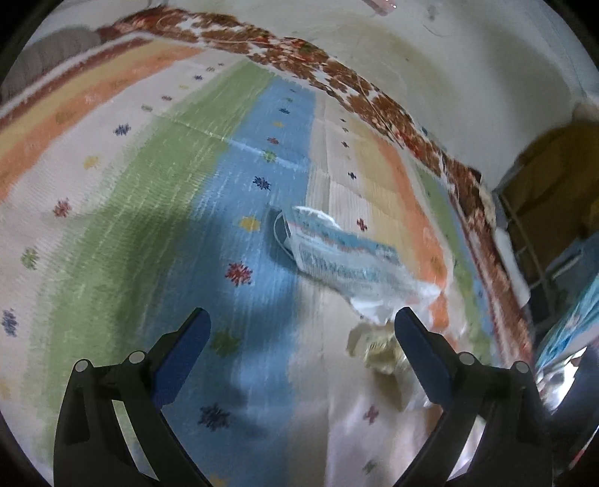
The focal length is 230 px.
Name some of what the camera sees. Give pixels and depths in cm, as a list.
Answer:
- striped rug (142, 194): 16.8 cm
- pale crushed wad (373, 351): 19.5 cm

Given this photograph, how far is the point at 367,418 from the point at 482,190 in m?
1.242

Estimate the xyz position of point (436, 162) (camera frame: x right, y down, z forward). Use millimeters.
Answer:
(559, -357, 798)

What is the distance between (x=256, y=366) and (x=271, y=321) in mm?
40

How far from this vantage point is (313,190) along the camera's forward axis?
0.293 metres

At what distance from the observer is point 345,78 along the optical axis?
0.700m

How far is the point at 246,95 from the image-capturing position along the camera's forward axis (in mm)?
349

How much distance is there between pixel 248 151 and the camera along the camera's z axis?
0.270 meters

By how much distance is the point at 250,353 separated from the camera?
6.17 inches

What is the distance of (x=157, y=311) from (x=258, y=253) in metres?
0.103

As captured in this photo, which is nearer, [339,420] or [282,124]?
[339,420]

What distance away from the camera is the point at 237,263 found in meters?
0.190

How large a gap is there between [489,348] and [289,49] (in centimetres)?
113.0

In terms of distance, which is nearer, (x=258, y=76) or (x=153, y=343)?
(x=153, y=343)

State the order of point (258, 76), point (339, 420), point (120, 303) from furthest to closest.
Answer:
1. point (258, 76)
2. point (339, 420)
3. point (120, 303)

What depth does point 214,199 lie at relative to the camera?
0.209 m

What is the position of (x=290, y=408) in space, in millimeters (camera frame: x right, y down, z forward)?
(-10, 124, 146)

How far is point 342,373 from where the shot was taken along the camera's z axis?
18.5 cm
